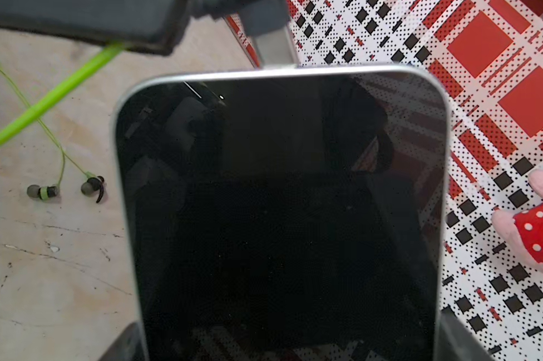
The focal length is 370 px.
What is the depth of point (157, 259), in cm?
8.1
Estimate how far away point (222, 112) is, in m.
0.077
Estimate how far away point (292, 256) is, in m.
0.083
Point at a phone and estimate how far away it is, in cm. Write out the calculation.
Position in the image: (283, 169)
Edge pixels: (135, 273), (439, 273)
Apparent size = 439 - 135 = 304 px
Real size ≈ 6.7 cm
Depth = focal length × real size / apparent size = 370 × 6.7 / 304 = 8.2 cm
